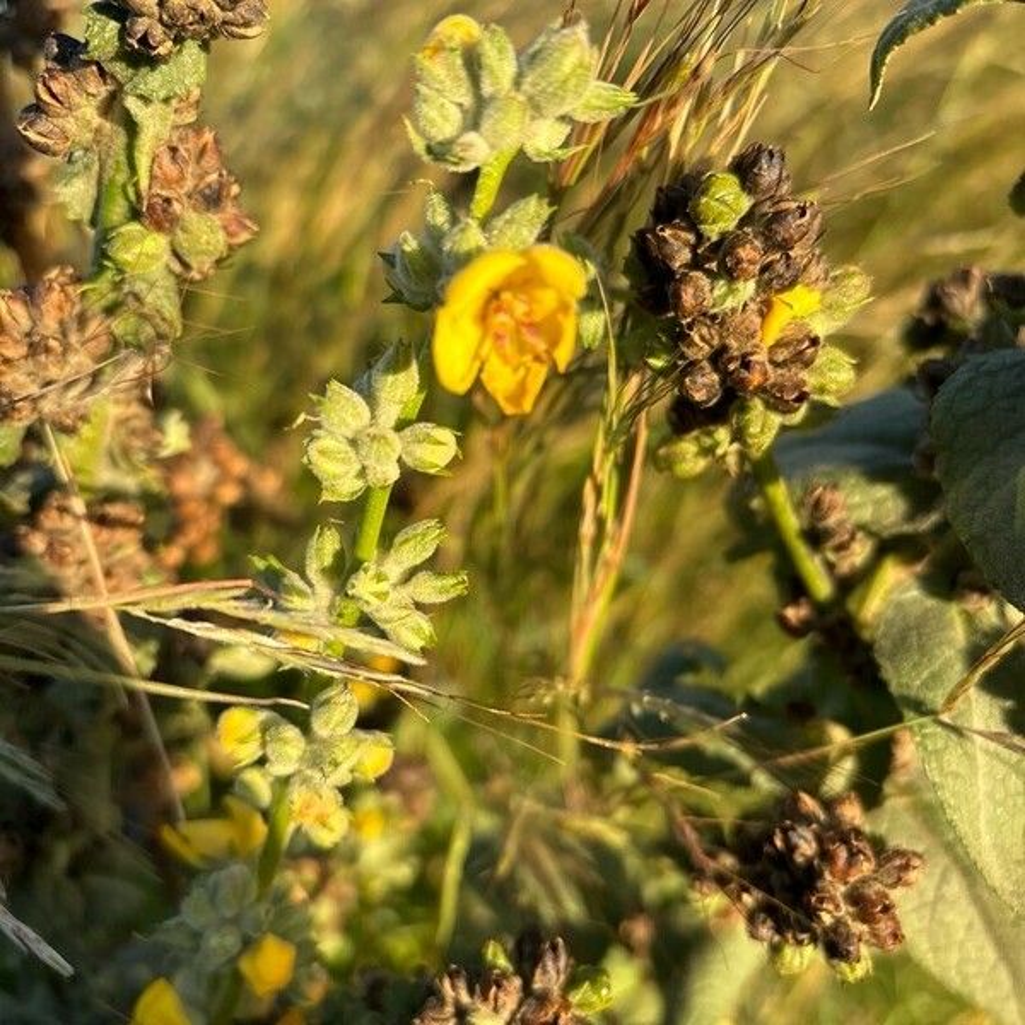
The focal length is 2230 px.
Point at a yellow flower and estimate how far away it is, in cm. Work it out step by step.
Pixel: (509, 323)
Opposite edges: (458, 393), (561, 250)
Span in pixels = √((561 - 458)² + (393 - 250)²) = 176 px
Actual span ≈ 2.0 cm
Distance = focal length · actual span / span in pixels = 2230 · 2.0 / 176 = 25.3 cm
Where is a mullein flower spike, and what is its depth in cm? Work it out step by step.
Pixel: (740, 304)
Opposite edges: (740, 154), (754, 455)
Span in pixels = √((754 - 740)² + (455 - 154)²) = 301 px
Actual span ≈ 3.9 cm
Distance = focal length · actual span / span in pixels = 2230 · 3.9 / 301 = 28.9 cm
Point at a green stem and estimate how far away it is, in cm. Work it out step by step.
Pixel: (791, 530)
Opposite edges: (759, 458), (825, 603)
Span in pixels = √((825 - 759)² + (603 - 458)²) = 159 px
Actual span ≈ 2.3 cm
Distance = focal length · actual span / span in pixels = 2230 · 2.3 / 159 = 32.3 cm
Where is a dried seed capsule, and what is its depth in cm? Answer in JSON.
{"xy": [762, 171], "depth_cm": 28.5}
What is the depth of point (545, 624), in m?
0.437
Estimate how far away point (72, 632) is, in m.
0.322
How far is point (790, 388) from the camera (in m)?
0.289
